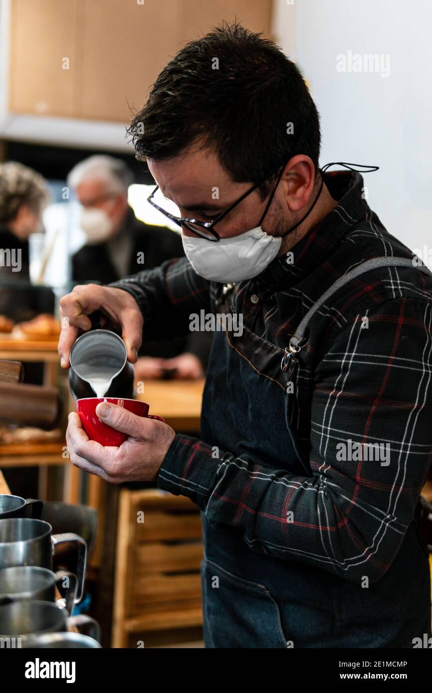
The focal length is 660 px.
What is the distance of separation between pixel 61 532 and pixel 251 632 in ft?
1.07

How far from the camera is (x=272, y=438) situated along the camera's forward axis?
927mm

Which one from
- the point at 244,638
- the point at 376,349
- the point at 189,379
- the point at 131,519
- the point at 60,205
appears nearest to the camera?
the point at 376,349

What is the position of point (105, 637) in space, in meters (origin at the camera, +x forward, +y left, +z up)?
(2.00, 0.33, -0.88)

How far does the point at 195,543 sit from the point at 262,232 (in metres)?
1.40

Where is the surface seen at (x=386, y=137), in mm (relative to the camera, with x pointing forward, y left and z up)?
(1071, -275, 336)

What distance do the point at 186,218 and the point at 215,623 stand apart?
0.64 m

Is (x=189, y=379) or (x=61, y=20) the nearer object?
(x=61, y=20)

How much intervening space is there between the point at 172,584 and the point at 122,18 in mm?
1558

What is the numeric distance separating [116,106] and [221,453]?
0.70 m

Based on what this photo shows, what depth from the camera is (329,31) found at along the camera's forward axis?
1089 millimetres

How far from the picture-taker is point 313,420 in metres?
0.81

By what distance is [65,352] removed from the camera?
0.94 metres

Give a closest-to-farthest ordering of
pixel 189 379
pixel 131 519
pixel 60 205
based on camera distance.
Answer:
pixel 131 519 < pixel 189 379 < pixel 60 205

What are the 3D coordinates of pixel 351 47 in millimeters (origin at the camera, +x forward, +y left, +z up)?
(1085, -221, 489)

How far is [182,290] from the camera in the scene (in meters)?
1.21

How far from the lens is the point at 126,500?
1.97 meters

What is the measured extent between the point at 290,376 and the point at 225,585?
1.26 ft

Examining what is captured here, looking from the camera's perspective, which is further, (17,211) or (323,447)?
(17,211)

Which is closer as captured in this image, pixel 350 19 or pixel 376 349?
pixel 376 349

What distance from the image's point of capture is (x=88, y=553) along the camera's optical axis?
3.46ft

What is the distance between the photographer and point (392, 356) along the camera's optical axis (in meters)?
0.76

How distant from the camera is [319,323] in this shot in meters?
0.83
